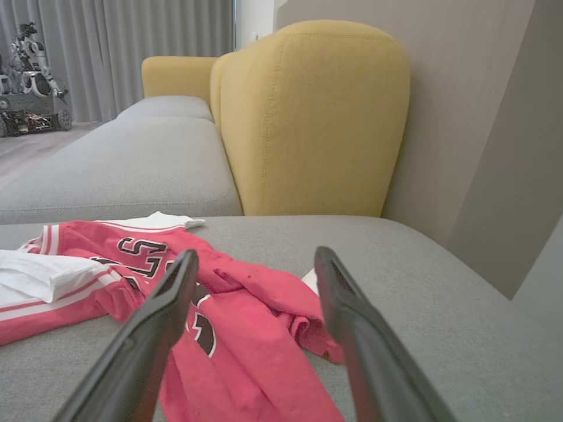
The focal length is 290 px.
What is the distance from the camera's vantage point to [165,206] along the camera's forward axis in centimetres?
60.2

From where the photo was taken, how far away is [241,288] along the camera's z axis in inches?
10.67

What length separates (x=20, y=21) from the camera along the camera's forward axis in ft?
8.95

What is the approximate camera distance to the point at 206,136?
112.7 cm

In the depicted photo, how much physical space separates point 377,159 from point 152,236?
0.46 metres

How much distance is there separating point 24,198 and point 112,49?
3.32 m

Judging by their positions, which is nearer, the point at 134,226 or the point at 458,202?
the point at 134,226

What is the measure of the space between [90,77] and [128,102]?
1.458 feet

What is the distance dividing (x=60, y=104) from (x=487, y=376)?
3739 mm

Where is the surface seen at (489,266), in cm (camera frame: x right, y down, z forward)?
(40.8, 11.0, 59.4)

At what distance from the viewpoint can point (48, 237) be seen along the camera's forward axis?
0.963 ft

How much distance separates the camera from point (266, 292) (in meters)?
0.26

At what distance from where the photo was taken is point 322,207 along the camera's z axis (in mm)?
624

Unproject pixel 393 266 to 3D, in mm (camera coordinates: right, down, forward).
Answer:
(143, 72, 380)

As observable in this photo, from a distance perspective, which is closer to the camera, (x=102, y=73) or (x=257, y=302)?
(x=257, y=302)

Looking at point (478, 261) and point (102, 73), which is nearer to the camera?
point (478, 261)

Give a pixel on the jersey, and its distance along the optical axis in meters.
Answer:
(251, 310), 0.238 meters

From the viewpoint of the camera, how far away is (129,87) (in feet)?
10.65
